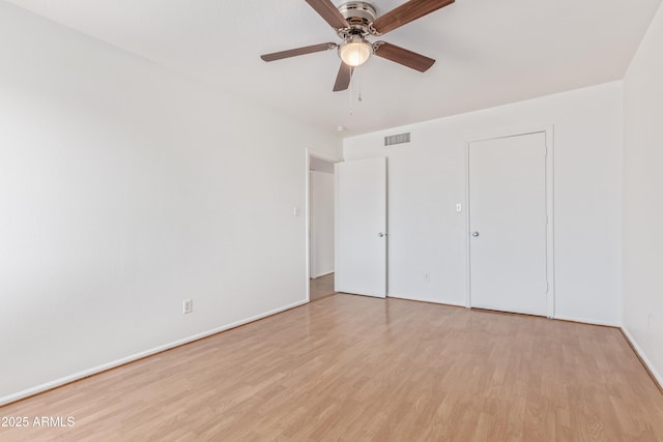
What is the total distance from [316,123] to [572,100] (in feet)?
9.57

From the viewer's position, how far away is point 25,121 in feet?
6.61

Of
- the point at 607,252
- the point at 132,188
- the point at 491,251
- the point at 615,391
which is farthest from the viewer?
the point at 491,251

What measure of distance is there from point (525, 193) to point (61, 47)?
14.4 ft

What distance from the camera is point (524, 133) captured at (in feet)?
11.9

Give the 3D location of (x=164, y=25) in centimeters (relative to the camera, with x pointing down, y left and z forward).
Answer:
(-134, 114, 217)

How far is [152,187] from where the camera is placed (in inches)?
105

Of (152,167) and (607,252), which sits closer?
(152,167)

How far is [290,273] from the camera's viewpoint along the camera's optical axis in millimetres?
4043

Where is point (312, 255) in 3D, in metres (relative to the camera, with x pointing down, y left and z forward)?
(0.67, 0.38, 6.23)

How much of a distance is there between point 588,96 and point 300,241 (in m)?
3.56

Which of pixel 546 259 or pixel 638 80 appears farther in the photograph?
pixel 546 259

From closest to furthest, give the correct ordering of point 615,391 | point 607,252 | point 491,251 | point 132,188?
1. point 615,391
2. point 132,188
3. point 607,252
4. point 491,251

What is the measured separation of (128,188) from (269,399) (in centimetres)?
191

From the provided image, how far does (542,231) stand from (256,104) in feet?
11.4

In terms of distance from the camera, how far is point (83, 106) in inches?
89.3

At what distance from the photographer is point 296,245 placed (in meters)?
4.14

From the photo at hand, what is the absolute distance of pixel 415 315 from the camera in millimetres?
3715

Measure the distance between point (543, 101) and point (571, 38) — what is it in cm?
131

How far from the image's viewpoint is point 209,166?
10.2 ft

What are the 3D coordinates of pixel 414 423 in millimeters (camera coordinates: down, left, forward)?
(1113, -457, 1740)

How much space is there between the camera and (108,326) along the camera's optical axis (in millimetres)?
2385
